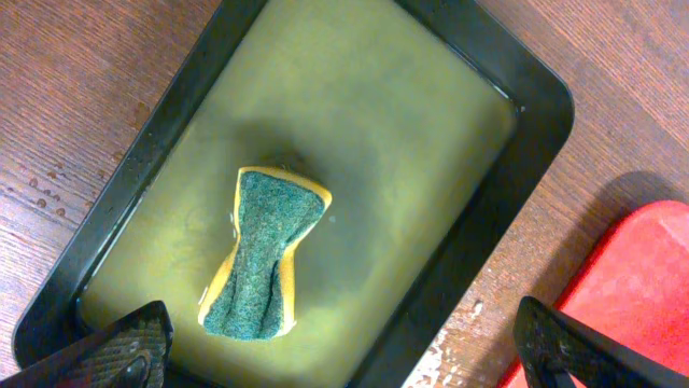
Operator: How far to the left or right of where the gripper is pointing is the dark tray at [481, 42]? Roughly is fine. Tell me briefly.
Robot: It's 8 cm right.
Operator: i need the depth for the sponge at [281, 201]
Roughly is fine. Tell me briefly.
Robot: Close to 18 cm.
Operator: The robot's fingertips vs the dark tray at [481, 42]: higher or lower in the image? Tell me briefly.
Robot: In the image, the robot's fingertips appear lower than the dark tray at [481, 42].
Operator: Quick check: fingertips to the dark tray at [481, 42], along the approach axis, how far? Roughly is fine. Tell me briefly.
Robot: Around 15 cm to go.
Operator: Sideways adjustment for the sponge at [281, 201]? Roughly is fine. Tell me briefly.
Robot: Looks like 3 cm left.
